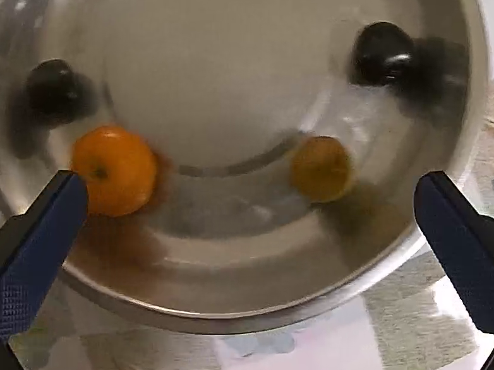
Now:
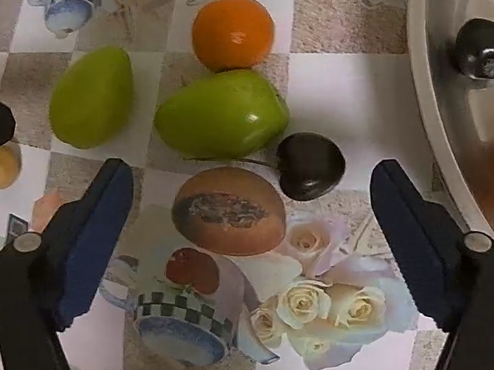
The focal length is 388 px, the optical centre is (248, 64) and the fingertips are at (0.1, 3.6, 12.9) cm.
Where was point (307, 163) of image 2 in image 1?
out of view
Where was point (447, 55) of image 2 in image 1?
[30, 102]
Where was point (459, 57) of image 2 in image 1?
[35, 102]
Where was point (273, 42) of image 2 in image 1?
out of view
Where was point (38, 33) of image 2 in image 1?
out of view
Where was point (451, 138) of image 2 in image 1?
[18, 177]
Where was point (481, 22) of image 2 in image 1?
[42, 65]
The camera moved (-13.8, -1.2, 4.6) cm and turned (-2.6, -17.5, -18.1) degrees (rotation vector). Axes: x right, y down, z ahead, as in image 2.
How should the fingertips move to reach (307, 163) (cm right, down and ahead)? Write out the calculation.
Match in image 1: out of view, so can't triangulate
Depth by eye ≈ 14.2 cm
Right of the camera ≈ 2.2 cm
Down from the camera ≈ 3.8 cm
From the fingertips = (right, down, depth) - fingertips = (2.2, 3.8, 14.2) - (0.1, 3.6, 12.9) = (2.1, 0.2, 1.3) cm
Between the fingers? maybe
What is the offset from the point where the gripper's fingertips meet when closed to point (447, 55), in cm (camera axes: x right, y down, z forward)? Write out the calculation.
Match in image 1: (30, 102)
Lens distortion: too large to triangulate
Depth by eye ≈ 14.9 cm
Right of the camera ≈ 8.4 cm
Down from the camera ≈ -0.4 cm
From the fingertips = (right, down, depth) - fingertips = (8.4, -0.4, 14.9) - (0.1, 3.6, 12.9) = (8.3, -4.0, 2.0) cm
Between the fingers? no
